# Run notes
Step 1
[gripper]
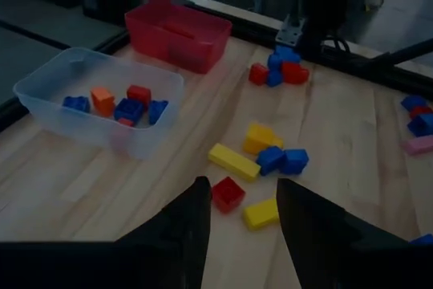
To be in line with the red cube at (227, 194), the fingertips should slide 6 millimeters to the left.
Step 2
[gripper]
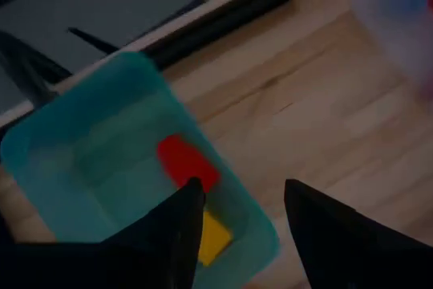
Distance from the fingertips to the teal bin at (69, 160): 206 millimeters.
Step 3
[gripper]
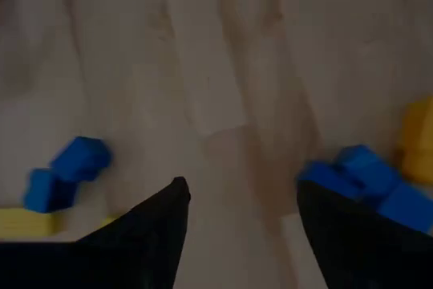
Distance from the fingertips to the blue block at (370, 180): 101 millimeters.
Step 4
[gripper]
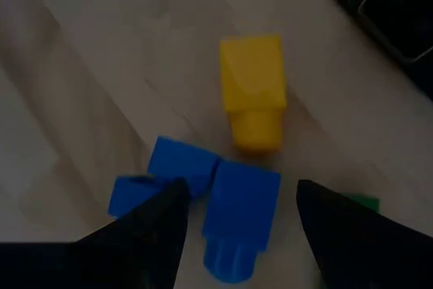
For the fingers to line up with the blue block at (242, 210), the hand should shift 2 millimeters to the left.
